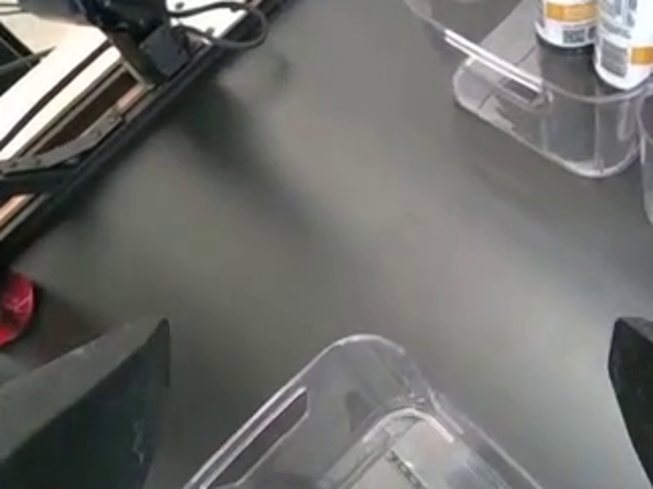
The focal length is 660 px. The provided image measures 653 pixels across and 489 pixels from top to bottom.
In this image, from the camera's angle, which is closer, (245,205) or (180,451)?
(180,451)

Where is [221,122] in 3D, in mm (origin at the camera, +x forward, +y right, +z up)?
(565, -91, 106)

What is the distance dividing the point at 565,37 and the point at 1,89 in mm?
652

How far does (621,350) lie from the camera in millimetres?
104

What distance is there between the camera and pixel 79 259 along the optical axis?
55.0 cm

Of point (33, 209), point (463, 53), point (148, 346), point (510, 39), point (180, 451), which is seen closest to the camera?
point (148, 346)

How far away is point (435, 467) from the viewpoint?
390mm

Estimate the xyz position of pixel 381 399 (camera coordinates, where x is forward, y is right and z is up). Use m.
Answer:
(0.419, 0.035, -0.098)

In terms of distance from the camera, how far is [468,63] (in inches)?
15.53

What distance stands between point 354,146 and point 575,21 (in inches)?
7.04

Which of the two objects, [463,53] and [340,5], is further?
[340,5]

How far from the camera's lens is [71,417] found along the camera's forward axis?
0.07 meters

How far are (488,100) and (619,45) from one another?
0.09m

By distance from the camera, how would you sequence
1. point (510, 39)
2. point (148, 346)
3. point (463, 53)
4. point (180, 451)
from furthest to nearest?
point (510, 39) → point (180, 451) → point (463, 53) → point (148, 346)

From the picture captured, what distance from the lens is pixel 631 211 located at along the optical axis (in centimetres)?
41.7

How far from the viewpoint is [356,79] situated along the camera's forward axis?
53.5 cm

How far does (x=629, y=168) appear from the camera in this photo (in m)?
0.43

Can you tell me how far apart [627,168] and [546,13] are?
0.401ft

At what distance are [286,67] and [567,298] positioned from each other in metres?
0.31

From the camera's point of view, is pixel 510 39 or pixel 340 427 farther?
pixel 510 39

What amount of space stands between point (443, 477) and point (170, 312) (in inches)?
9.23

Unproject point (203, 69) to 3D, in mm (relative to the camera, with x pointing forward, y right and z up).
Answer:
(595, -112, 160)

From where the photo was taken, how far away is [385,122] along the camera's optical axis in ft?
1.67
